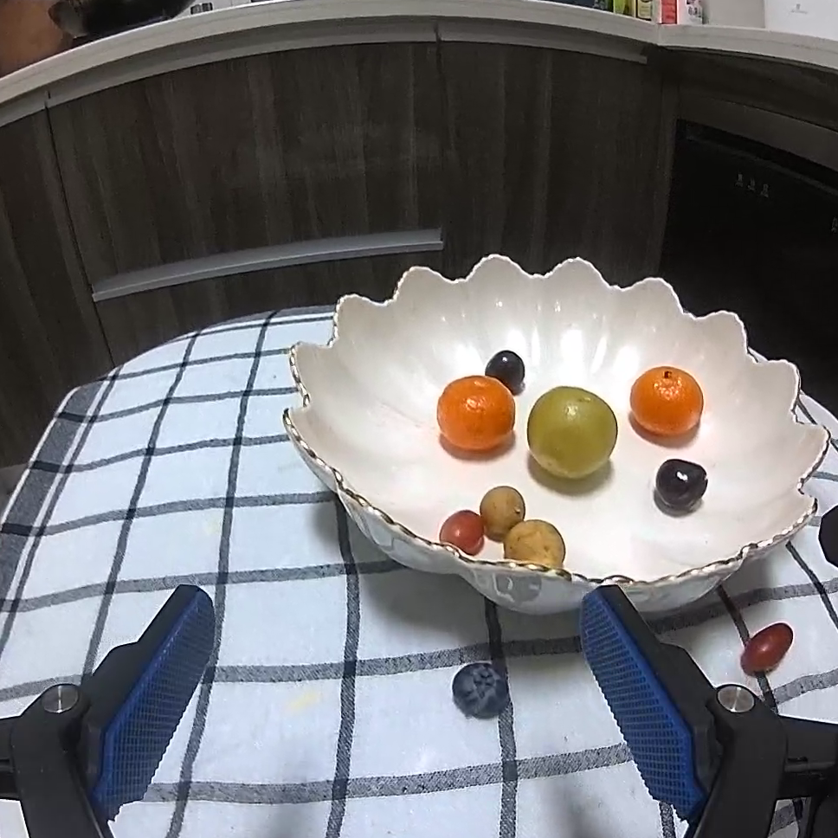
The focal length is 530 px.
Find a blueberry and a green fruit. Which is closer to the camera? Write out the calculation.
Blueberry: at (478, 689), depth ≈ 18.3 cm
Green fruit: at (574, 431), depth ≈ 25.0 cm
Compare the depths: 18.3 < 25.0
Answer: blueberry
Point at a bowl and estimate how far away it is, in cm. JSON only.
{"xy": [362, 427], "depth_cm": 29.3}
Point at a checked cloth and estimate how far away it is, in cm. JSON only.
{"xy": [328, 826], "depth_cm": 15.2}
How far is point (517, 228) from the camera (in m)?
0.810
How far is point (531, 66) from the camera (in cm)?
63.4
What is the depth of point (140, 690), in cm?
7.3
